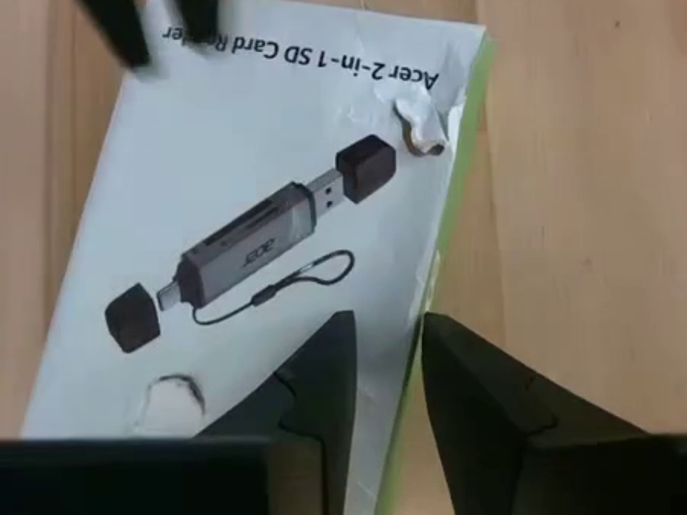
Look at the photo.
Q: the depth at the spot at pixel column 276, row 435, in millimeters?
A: 58 millimeters.
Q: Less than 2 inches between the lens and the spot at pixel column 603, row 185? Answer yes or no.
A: No.
